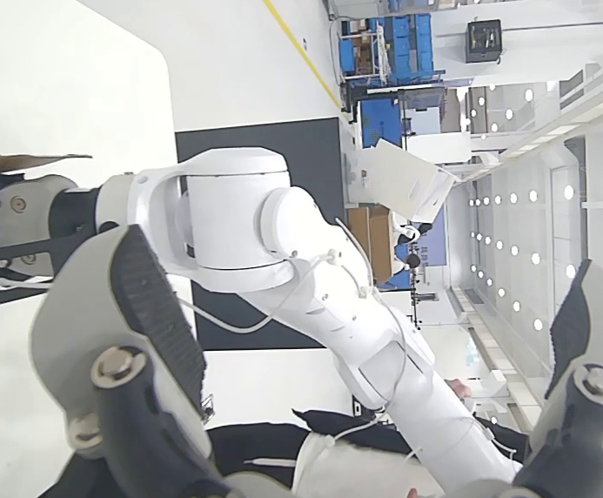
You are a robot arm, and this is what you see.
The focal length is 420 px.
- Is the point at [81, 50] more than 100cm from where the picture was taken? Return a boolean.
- False
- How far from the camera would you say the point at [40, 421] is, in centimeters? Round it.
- I'd say 50cm.
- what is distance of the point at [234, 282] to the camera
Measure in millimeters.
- It's roughly 318mm from the lens.
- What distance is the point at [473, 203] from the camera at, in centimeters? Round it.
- Close to 695cm.
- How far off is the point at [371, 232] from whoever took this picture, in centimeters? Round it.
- The camera is 137cm from the point at [371, 232].
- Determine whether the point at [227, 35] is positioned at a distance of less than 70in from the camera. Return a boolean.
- False
